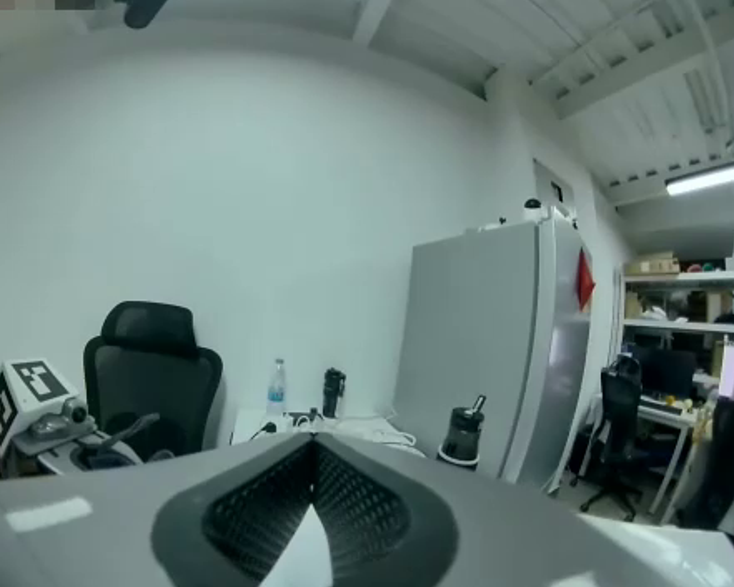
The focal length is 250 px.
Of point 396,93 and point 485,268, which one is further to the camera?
point 396,93

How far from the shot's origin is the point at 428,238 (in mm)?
1202

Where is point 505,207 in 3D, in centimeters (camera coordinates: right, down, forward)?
(80.4, -49.5, 137.0)

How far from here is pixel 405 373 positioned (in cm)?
97.1

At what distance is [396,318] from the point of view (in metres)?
1.118

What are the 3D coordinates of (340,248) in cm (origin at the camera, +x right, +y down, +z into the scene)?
(-10.7, -18.7, 102.8)

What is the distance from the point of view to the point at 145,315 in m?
0.658

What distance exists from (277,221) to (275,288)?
267mm

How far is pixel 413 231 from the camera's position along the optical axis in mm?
1170

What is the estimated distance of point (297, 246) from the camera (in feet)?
3.145

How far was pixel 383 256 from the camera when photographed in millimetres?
1103

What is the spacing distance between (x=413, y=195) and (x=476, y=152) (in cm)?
61.1

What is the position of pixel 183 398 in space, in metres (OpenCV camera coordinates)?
(-0.623, 0.365, 0.676)

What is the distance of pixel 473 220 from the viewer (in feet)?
4.349

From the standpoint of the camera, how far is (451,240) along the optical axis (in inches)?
34.80

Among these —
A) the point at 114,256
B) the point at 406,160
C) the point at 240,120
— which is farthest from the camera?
the point at 406,160

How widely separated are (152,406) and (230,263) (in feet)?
1.985

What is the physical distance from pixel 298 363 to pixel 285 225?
558 millimetres

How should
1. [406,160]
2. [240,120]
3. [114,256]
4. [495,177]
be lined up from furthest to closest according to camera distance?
[495,177] > [406,160] > [240,120] > [114,256]

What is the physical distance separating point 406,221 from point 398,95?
0.746 m

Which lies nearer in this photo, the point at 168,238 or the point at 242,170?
the point at 168,238

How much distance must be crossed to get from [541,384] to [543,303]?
0.200 m
